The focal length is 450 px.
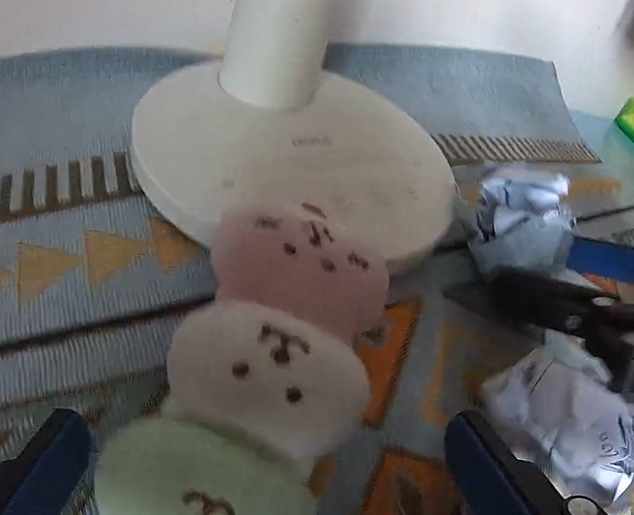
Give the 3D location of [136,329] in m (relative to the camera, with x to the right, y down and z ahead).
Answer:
(-0.057, 0.023, 0.132)

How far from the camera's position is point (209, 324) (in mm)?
103

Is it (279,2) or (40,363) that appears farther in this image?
(279,2)

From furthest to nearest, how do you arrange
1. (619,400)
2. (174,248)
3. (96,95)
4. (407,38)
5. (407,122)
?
(407,38) > (407,122) > (96,95) > (174,248) > (619,400)

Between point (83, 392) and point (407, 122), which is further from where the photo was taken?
point (407, 122)

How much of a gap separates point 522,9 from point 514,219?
11.05 inches

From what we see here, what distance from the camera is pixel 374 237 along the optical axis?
169mm

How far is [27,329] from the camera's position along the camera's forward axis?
4.66 inches

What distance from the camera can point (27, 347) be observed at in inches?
4.52

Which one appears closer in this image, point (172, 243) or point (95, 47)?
point (172, 243)

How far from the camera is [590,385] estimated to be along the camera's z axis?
0.100m

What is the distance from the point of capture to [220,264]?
118 millimetres

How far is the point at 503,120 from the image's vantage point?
1.103 ft

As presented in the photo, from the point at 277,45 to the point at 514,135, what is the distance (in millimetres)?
225

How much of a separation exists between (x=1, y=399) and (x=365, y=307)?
0.110 metres

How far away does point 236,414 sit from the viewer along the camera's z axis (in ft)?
0.303

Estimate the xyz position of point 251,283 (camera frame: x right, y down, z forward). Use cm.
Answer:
(-1.7, 0.7, 11.4)

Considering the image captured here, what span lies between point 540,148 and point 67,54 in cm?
34.8

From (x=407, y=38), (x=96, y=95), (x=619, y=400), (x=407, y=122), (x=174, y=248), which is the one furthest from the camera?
(x=407, y=38)

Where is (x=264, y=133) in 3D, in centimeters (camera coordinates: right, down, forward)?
(-2.2, -5.5, 19.2)

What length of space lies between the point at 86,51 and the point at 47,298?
15.8 cm

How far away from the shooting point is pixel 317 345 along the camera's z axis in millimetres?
106

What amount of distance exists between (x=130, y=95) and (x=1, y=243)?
112 millimetres
